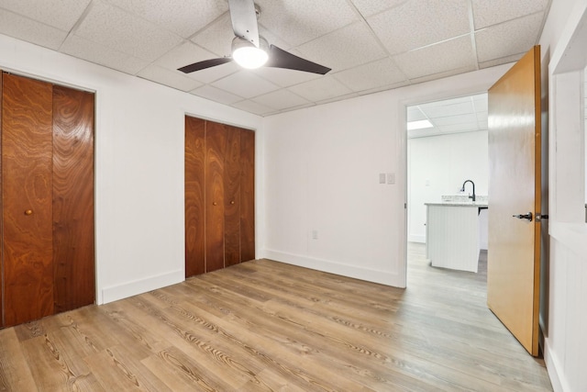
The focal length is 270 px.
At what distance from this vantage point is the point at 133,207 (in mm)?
2875

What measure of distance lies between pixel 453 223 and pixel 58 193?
15.2ft

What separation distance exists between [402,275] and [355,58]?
2410 millimetres

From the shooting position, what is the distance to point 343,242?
3.62 metres

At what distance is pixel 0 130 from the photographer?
2.10 m

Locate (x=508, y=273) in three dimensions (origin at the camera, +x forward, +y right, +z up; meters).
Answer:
(2.14, 1.73, -0.62)

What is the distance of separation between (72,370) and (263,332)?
48.5 inches

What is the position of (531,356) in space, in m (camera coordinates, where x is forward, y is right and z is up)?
(1.79, 1.61, -1.08)

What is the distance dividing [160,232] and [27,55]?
1.95 metres

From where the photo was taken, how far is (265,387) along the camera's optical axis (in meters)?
1.52

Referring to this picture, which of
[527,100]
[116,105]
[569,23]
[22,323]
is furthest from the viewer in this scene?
[116,105]

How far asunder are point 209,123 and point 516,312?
3.78 metres

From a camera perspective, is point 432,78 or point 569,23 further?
point 432,78

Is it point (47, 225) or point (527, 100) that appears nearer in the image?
point (527, 100)

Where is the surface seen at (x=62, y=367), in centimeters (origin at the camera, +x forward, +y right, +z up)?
(169, -147, -109)

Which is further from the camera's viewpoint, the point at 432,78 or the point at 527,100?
the point at 432,78

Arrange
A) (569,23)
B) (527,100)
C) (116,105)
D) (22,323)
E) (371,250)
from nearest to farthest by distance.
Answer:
1. (569,23)
2. (527,100)
3. (22,323)
4. (116,105)
5. (371,250)

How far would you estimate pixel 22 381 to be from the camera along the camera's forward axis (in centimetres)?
157

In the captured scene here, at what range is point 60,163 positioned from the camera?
2.42 metres

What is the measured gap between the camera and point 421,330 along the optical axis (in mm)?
2131

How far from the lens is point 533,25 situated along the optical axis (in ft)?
6.30

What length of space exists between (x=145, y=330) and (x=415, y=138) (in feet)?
19.6

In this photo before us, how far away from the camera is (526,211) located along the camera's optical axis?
6.05 ft
